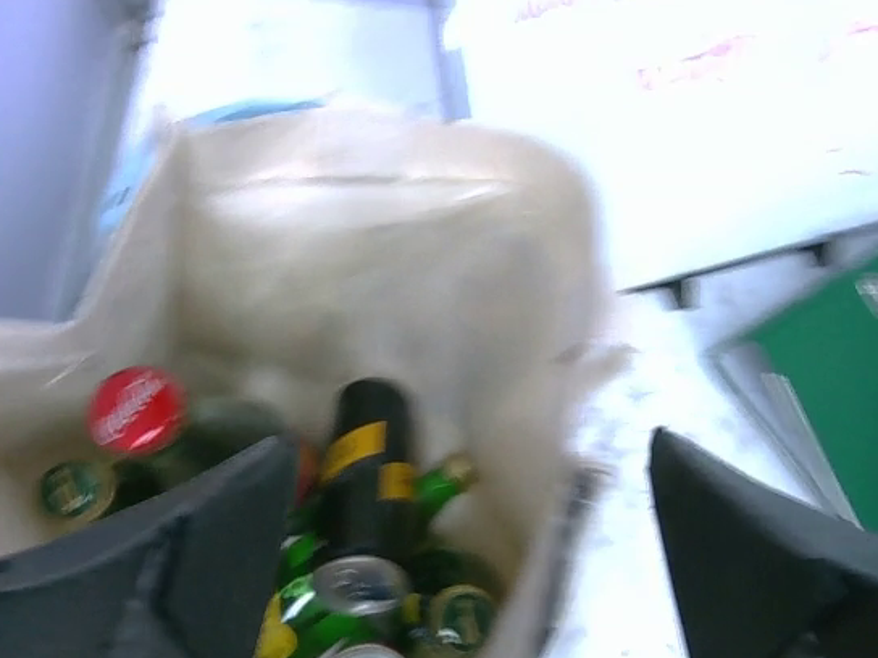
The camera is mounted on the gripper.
(1) In this picture, the canvas bag at (386, 220) is left of the gripper or right?
(1) right
(2) left
Solution: 2
(2) would 10 cm of forward travel leave the gripper short of the canvas bag at (386, 220)
(1) No
(2) Yes
Solution: 2
